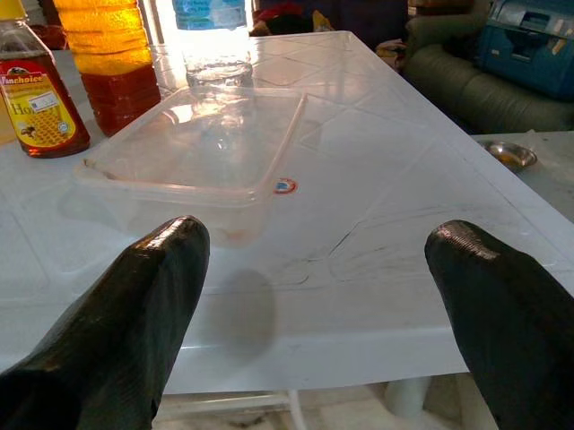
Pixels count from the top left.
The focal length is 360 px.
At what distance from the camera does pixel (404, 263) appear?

It's roughly 18.8 centimeters from the lens.

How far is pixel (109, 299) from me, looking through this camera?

The depth is 6.2 centimeters.

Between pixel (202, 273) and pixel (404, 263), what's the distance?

Roughly 12.2 centimeters in a straight line.

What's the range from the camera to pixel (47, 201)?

Around 25.3 centimeters.

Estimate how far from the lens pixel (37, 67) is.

I'd estimate 28.0 centimeters.

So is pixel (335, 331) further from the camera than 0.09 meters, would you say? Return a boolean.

true

